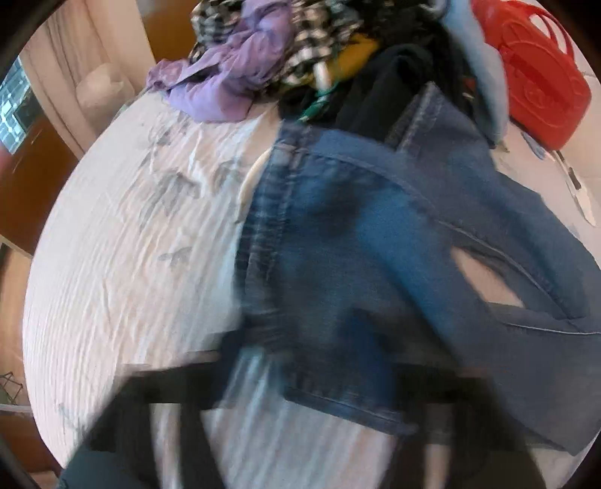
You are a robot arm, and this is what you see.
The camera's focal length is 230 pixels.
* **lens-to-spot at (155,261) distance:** 0.143 meters
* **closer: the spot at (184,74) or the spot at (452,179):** the spot at (452,179)
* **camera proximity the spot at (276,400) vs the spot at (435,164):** the spot at (276,400)
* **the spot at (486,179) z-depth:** 0.148 meters
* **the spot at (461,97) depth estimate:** 0.146 meters
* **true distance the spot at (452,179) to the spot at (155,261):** 0.240 meters
